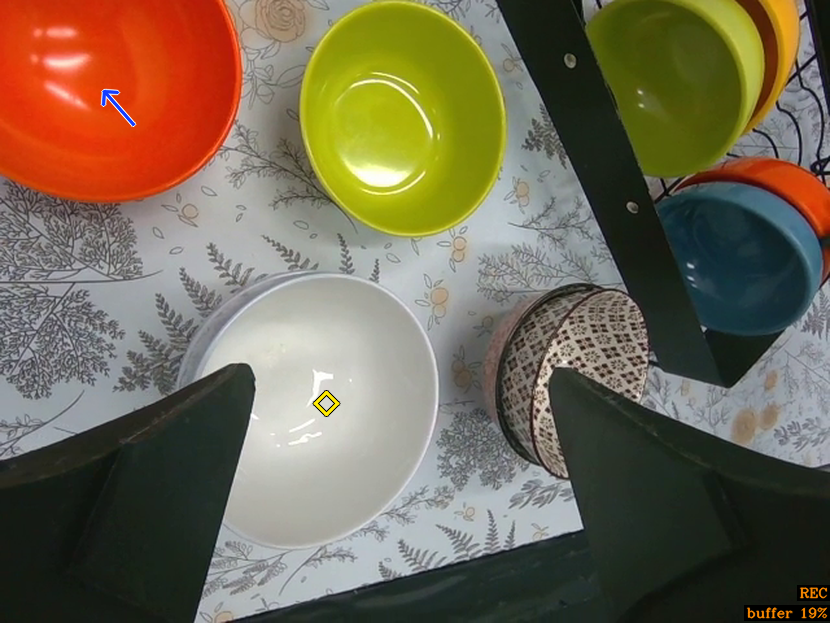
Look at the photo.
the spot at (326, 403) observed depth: 10.5 inches
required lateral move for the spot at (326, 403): left
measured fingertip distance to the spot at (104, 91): 7.4 inches
